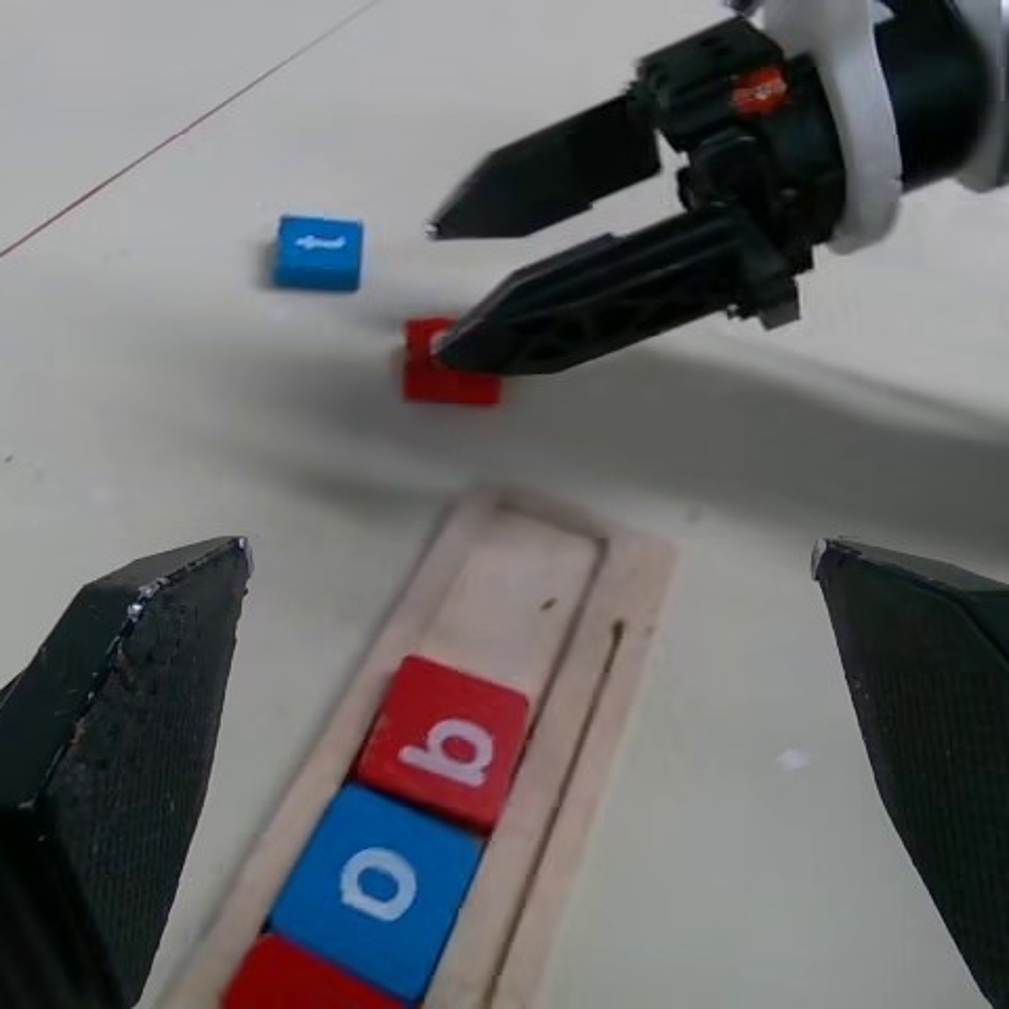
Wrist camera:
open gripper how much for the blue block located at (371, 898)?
Best guess: 3.0 cm.
